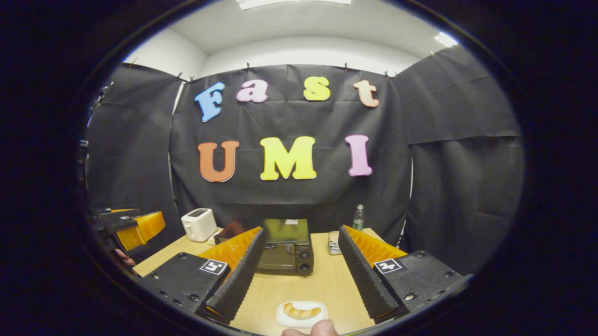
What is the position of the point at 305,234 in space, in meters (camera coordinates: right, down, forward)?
(0.024, 0.254, 0.491)

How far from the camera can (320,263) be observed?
0.512 metres

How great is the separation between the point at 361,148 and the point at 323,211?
54.8cm

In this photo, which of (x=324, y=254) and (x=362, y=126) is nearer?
(x=324, y=254)

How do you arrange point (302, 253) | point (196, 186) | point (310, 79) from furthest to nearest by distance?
point (310, 79) > point (196, 186) > point (302, 253)

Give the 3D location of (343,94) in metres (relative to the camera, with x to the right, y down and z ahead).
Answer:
(0.338, -0.664, 0.954)

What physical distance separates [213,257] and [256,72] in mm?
1308

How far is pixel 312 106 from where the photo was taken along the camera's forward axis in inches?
37.45

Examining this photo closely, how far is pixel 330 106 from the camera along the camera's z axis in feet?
3.137

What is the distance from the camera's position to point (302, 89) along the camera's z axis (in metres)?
0.945

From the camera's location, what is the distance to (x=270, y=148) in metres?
0.954

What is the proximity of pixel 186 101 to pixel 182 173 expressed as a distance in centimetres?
62.7

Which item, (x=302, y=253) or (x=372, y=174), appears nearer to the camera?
(x=302, y=253)

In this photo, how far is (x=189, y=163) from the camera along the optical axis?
80.9 cm

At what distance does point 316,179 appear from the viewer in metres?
0.952

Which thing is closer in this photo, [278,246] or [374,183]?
[278,246]

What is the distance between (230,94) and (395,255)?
48.93 inches

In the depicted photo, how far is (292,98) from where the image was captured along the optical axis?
0.944 m

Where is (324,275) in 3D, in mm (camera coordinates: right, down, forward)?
(98, 448, 427)

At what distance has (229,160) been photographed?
92.1 centimetres

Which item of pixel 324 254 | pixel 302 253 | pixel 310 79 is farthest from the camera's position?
pixel 310 79

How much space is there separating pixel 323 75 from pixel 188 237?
1.549 metres

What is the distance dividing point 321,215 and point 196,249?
796 mm
